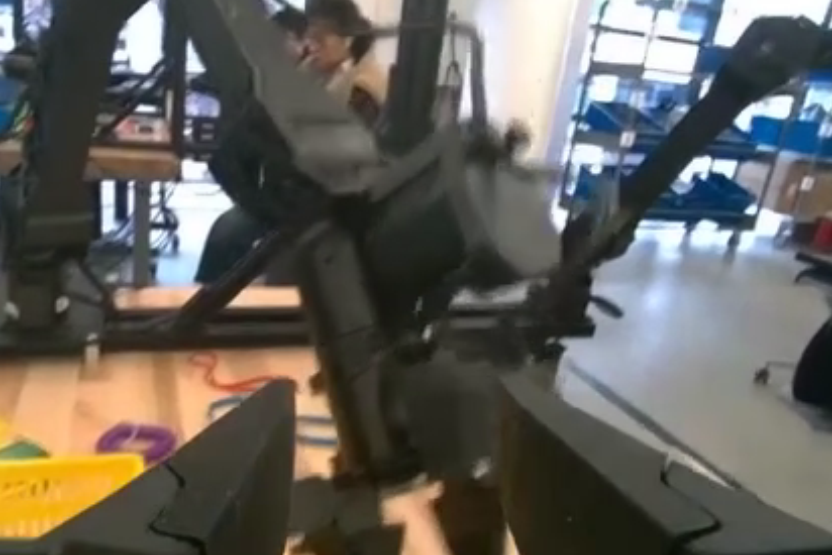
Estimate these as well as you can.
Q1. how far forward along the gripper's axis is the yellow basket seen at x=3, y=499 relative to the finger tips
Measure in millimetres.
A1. The yellow basket seen at x=3, y=499: 215 mm.

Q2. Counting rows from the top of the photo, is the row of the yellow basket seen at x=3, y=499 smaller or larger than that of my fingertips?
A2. The row number is larger for the yellow basket seen at x=3, y=499.

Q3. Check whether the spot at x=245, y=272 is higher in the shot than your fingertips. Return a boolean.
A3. True.

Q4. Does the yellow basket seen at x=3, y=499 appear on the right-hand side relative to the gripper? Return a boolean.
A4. False

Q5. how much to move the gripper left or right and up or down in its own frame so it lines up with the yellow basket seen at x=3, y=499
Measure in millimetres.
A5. Go 206 mm to the left and 185 mm down.

